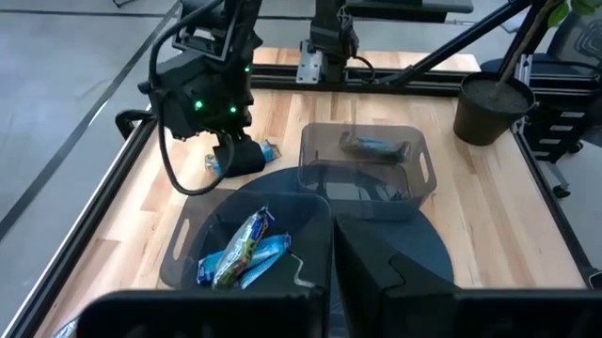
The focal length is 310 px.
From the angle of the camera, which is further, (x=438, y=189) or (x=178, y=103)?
(x=438, y=189)

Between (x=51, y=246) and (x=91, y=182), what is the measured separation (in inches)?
14.14

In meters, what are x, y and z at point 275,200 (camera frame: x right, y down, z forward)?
(-0.040, 0.040, 0.428)

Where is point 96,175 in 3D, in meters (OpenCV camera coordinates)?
(-1.112, 0.016, 1.618)

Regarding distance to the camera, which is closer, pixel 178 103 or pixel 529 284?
pixel 178 103

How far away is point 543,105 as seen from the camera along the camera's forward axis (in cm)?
65.2

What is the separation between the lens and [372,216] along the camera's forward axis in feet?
1.53

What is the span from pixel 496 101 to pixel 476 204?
185 millimetres

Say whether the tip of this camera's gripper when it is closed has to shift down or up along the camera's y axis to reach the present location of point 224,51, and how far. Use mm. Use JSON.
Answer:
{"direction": "up", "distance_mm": 149}

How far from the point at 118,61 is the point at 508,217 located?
2680 mm

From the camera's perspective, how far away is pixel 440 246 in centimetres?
44.8

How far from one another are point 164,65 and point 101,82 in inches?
90.46

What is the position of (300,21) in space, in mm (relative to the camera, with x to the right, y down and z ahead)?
(-27, -1277, 2559)

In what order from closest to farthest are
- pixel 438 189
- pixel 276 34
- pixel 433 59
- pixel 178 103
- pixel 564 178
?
pixel 178 103, pixel 438 189, pixel 433 59, pixel 564 178, pixel 276 34

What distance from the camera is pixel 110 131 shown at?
182.3cm

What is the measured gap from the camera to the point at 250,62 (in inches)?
14.44

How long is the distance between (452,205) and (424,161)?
0.09 meters

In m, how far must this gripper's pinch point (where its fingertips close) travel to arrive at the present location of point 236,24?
0.28

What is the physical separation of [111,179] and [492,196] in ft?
2.13

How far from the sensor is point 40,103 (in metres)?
2.00

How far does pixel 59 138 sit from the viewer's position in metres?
1.80

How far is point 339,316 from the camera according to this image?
1.248 feet

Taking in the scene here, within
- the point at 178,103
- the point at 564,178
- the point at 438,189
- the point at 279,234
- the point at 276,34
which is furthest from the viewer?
the point at 276,34

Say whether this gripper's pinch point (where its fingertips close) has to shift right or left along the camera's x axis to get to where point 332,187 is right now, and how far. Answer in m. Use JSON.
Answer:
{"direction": "right", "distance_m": 0.039}

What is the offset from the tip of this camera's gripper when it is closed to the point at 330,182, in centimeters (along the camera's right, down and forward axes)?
(3.6, -0.1, 41.6)

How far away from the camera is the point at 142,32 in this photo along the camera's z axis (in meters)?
2.57

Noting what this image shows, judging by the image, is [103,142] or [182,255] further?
[103,142]
